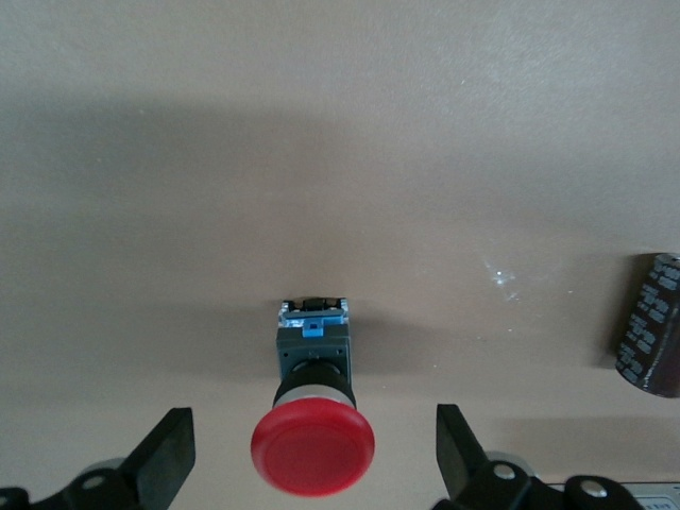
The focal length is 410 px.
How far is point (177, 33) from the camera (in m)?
0.149
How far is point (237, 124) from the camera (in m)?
0.162
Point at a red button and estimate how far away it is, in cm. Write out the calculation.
Pixel: (312, 445)
Opposite edges: (251, 447), (373, 447)
Apparent span = 373 − 251 = 122 px
Actual span ≈ 3.7 cm
Distance from the camera = focal length × actual span ÷ apparent span = 410 × 3.7 ÷ 122 = 12.4 cm
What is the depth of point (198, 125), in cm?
16.1
